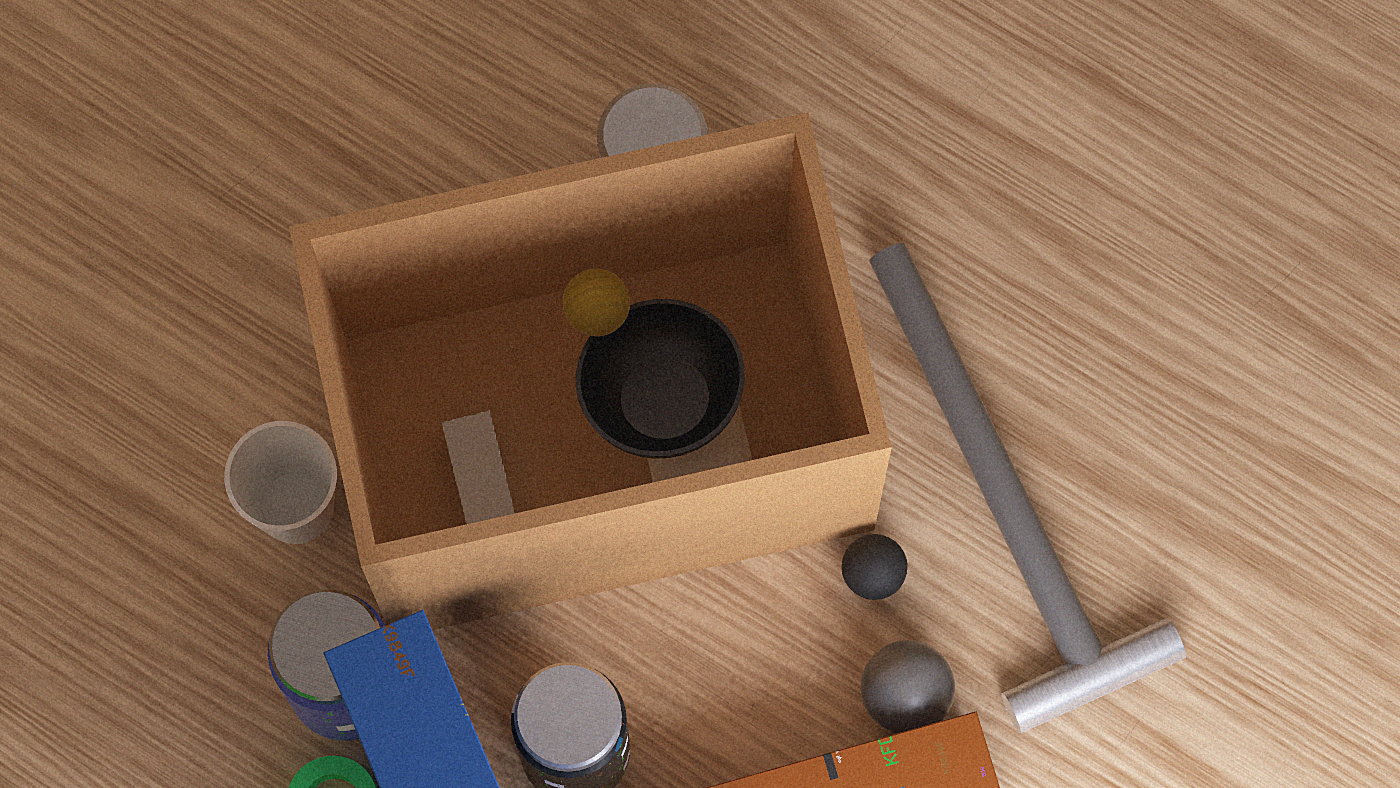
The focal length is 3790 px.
**Distance from the ball at (874, 566) to the jar at (571, 728)? Answer in a sentence.**
That's roughly 0.23 metres.

**distance camera the ball at (874, 566)
Answer in a sentence.**
It's about 2.27 metres away.

**Depth to the jar at (571, 728), please. Tell me briefly.**
Roughly 2.15 metres.

**Estimate, in the real 3D scene, the distance from the cup at (283, 480) to the surface at (348, 779). Tell me briefly.**
~0.19 metres

